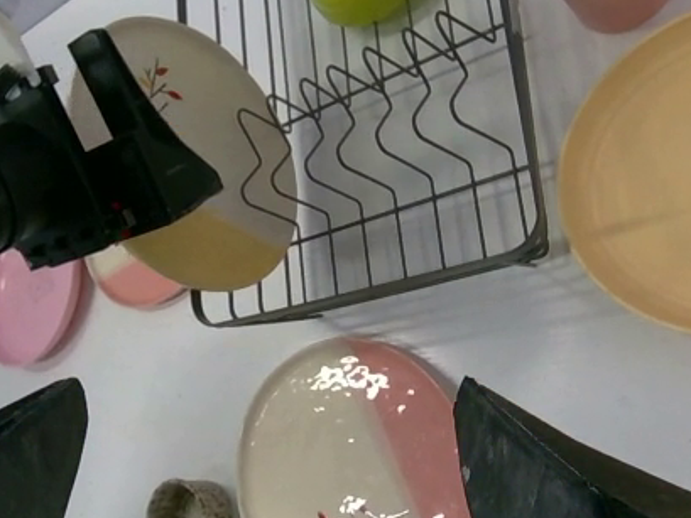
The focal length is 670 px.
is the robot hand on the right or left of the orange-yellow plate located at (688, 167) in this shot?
Left.
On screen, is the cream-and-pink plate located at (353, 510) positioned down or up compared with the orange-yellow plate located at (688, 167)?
Down.
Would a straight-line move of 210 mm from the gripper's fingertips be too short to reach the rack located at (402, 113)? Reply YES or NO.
YES.
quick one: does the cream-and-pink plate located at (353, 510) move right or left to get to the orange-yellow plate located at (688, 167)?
Right.
